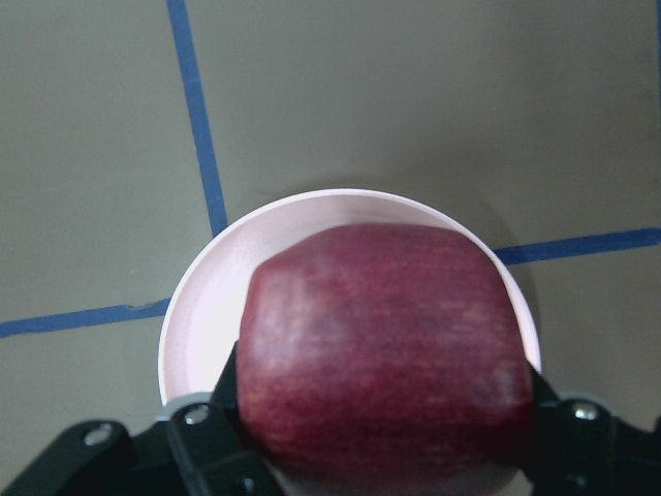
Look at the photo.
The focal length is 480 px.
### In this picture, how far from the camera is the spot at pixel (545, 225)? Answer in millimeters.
256

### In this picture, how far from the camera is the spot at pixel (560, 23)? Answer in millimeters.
239

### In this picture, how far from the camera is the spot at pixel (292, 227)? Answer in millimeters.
250

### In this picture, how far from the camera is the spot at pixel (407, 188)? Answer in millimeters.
259

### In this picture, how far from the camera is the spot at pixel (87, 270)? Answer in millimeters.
281

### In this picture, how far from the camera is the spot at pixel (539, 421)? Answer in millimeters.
110

